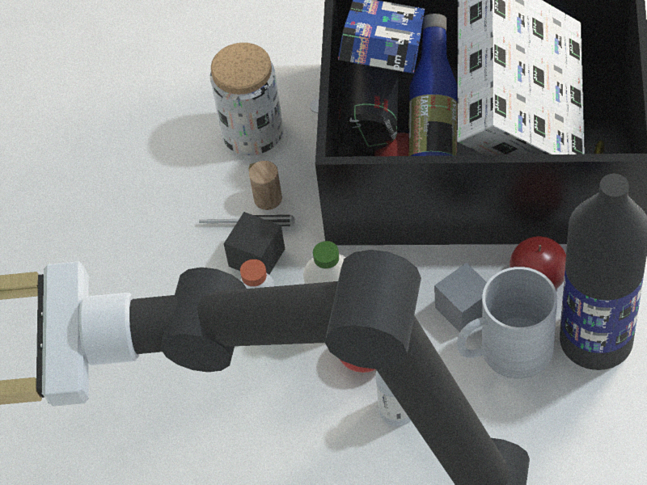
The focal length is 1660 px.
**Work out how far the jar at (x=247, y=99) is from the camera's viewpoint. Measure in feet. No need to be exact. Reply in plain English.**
7 ft from the camera.

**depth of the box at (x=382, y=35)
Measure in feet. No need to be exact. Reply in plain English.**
Looks like 7 ft.

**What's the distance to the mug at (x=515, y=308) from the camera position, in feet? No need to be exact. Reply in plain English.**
7 ft or so.

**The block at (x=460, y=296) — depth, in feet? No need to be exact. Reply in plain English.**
It's 7 ft away.

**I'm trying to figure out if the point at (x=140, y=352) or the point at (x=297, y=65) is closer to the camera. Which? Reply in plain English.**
It looks like the point at (x=140, y=352) is nearer.

